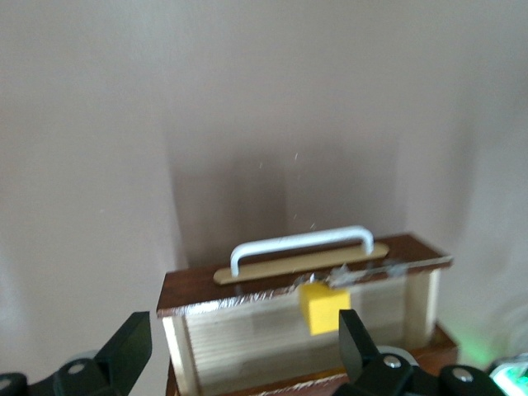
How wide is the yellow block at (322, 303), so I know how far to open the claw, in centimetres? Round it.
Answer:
5 cm
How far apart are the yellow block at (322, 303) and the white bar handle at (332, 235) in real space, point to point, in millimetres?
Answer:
About 75 mm apart.
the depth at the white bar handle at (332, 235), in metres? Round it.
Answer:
The camera is 0.36 m from the white bar handle at (332, 235).
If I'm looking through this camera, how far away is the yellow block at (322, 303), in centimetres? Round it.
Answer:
Estimated at 34 cm.
